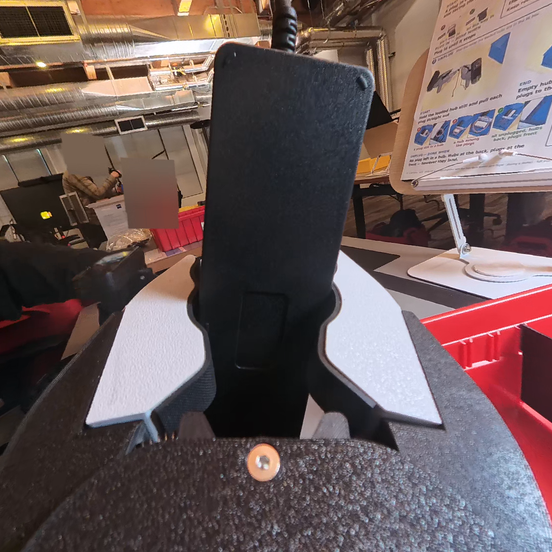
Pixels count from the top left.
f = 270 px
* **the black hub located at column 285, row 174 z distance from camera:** 3.1 inches
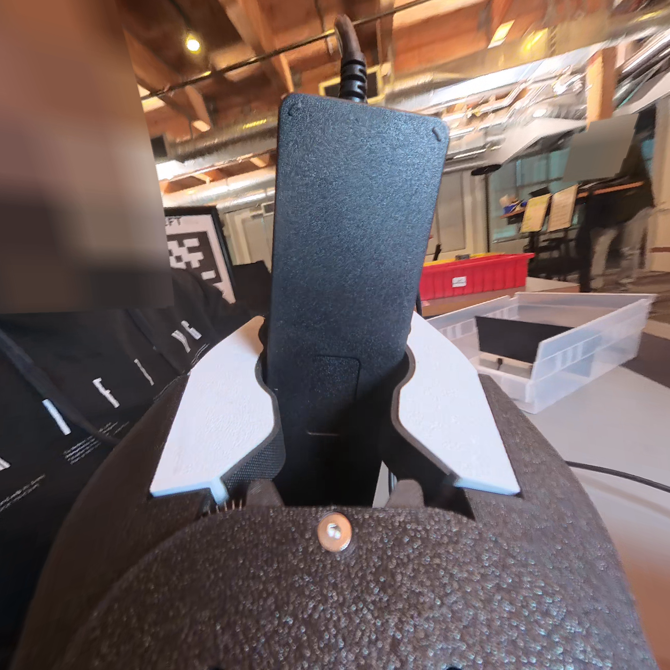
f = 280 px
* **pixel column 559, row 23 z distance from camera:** 122.0 inches
